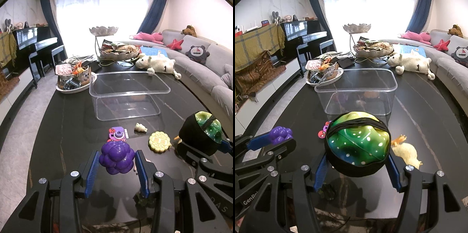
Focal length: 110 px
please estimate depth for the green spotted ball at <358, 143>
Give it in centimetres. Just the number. 7.6
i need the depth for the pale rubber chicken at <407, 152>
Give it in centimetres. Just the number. 18.0
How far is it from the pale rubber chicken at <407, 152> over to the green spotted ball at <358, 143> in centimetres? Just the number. 15.1
